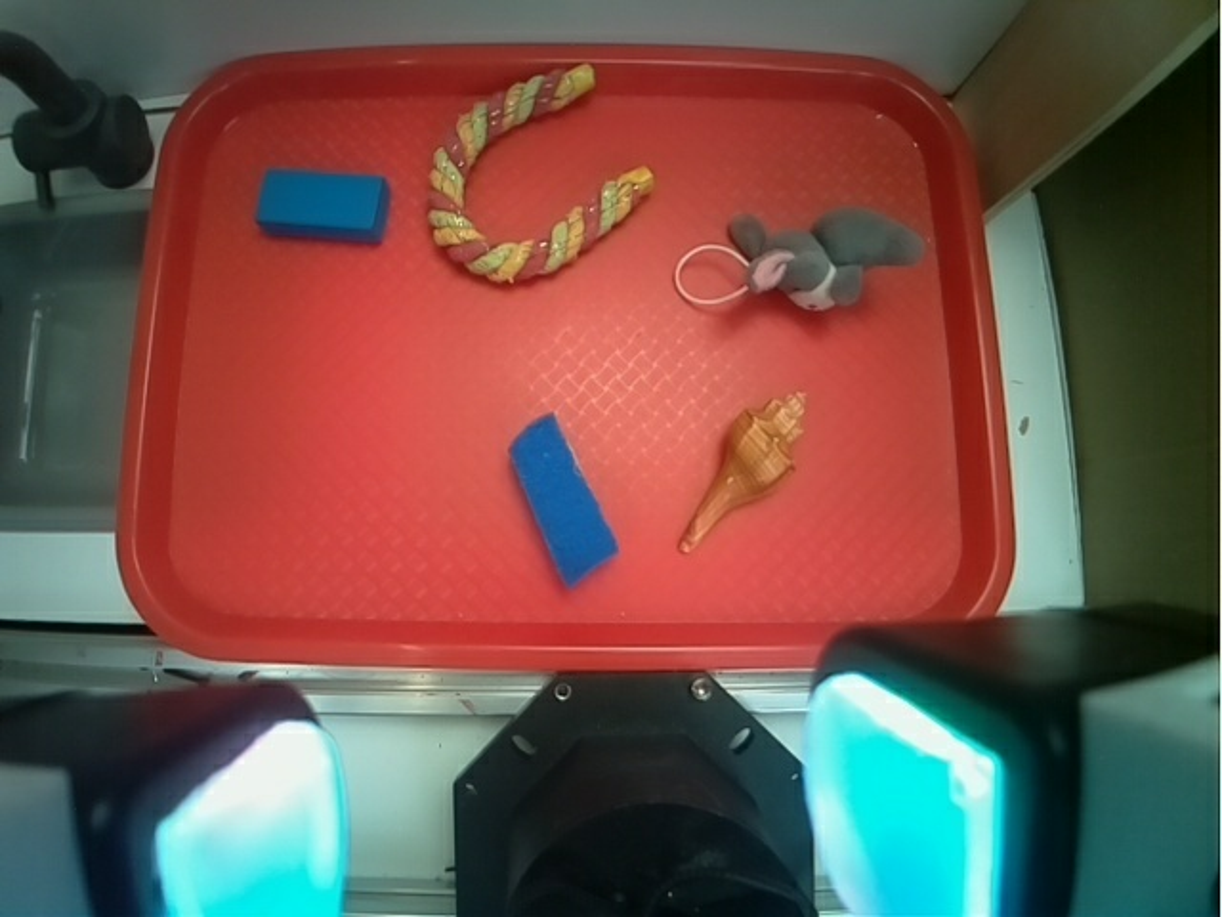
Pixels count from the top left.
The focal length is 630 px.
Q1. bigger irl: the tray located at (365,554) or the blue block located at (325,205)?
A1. tray

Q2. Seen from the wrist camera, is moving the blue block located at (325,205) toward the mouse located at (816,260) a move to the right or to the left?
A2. right

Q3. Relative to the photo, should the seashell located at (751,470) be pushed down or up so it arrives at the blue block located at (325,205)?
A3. up

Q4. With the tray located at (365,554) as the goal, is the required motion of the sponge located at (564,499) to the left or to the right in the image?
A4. left

